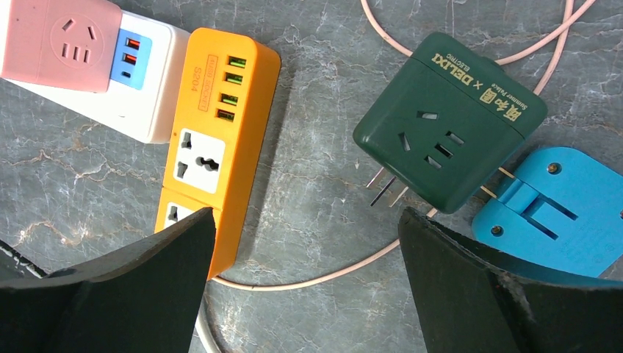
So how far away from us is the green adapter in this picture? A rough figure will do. The distance between the lens and the green adapter is 125 millimeters.
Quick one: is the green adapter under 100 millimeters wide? yes
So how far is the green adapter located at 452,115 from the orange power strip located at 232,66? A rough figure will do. The distance from the green adapter located at 452,115 to the orange power strip located at 232,66 is 124 millimeters.
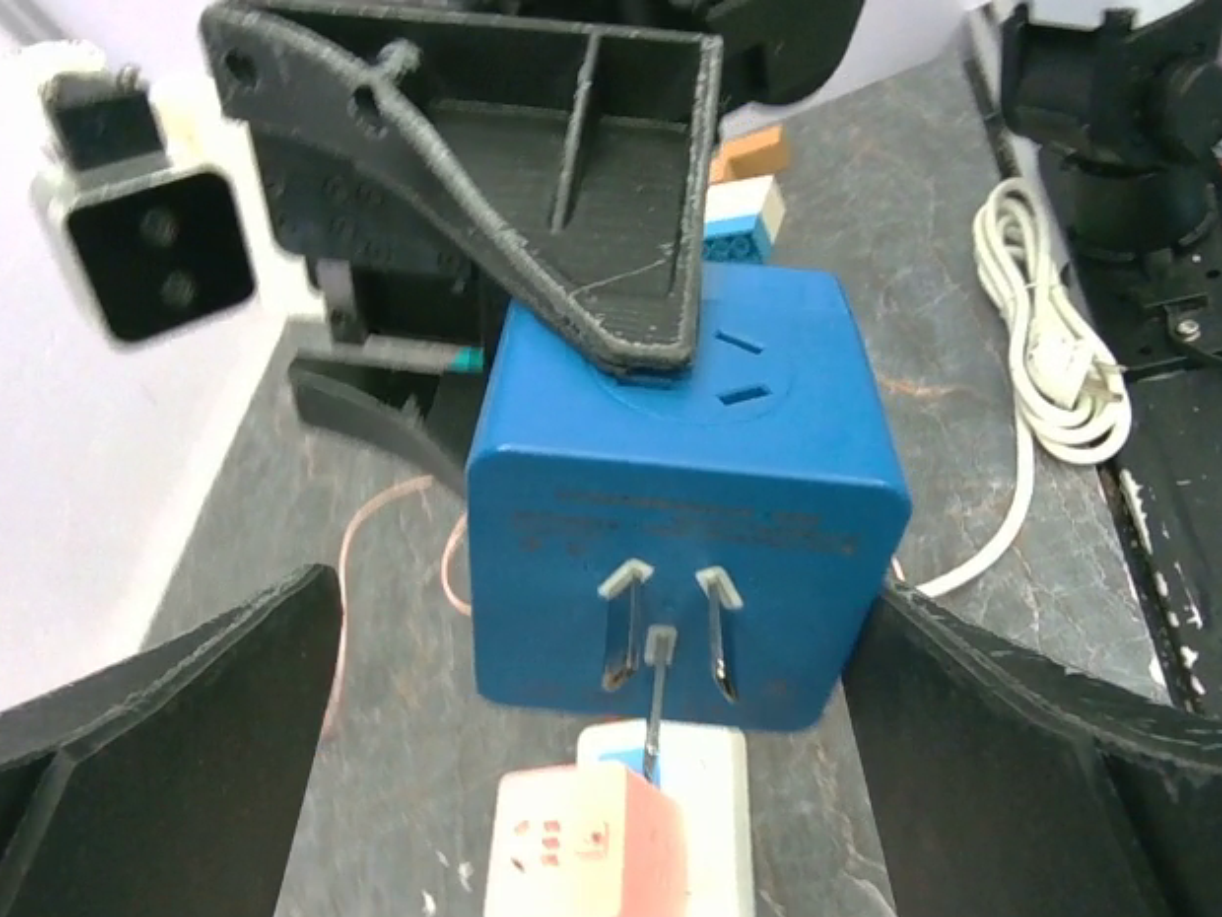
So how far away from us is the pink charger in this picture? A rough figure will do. The distance between the lens and the pink charger is 319 millimeters.
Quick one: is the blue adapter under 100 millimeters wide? yes
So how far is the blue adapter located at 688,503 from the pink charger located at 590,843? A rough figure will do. The distance from the blue adapter located at 688,503 to the pink charger located at 590,843 is 246 millimeters.
